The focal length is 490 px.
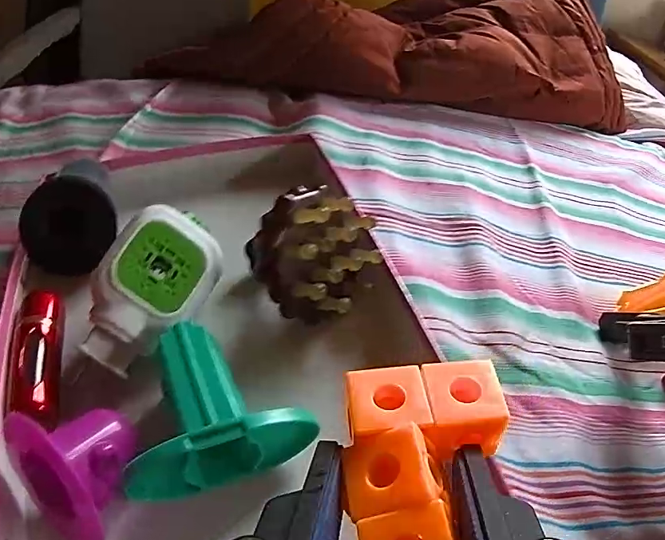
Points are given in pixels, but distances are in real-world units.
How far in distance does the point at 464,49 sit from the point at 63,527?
491mm

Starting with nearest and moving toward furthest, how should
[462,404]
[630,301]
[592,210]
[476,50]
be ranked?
[462,404] → [630,301] → [592,210] → [476,50]

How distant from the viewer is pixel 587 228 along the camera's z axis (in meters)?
0.351

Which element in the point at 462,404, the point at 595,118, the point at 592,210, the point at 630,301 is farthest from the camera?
the point at 595,118

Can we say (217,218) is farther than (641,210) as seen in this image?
No

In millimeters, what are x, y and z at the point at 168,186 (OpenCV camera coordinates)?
(-108, -57, 309)

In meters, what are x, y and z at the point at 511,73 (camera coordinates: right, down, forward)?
(0.174, -0.205, 0.449)

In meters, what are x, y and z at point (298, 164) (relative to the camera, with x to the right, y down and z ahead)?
(-0.023, -0.071, 0.327)

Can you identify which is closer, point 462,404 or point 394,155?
point 462,404

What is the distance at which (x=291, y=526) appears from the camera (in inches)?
3.15

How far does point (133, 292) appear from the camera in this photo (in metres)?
0.197

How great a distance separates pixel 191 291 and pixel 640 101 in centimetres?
68.9

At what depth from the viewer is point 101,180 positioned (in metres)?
0.257

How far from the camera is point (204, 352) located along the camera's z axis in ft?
0.597

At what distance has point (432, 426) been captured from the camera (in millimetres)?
104

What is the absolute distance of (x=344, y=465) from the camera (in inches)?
4.13

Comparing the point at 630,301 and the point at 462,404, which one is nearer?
the point at 462,404

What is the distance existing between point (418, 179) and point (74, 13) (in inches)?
36.42

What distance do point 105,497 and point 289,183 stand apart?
0.755 ft

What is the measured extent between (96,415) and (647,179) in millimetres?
524

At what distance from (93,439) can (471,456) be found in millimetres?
132

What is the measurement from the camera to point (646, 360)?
20.2 centimetres

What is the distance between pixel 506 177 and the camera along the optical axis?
1.259 feet
